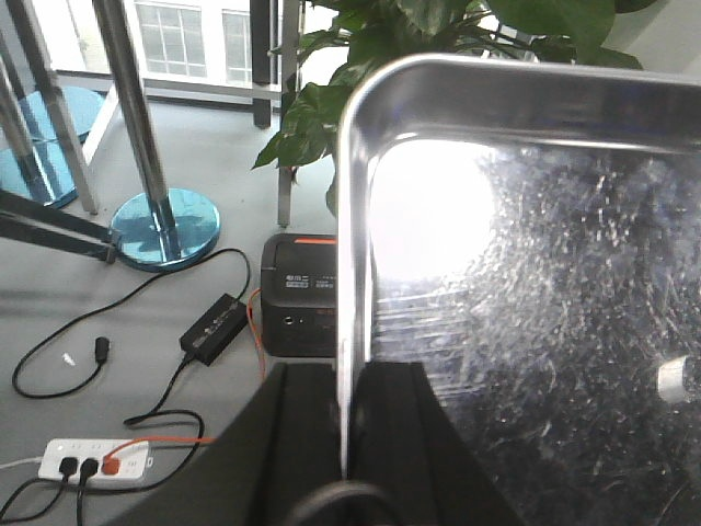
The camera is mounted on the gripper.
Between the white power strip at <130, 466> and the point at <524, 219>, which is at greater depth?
The white power strip at <130, 466>
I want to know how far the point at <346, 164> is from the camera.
0.150 m
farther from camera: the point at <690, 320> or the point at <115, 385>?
The point at <115, 385>
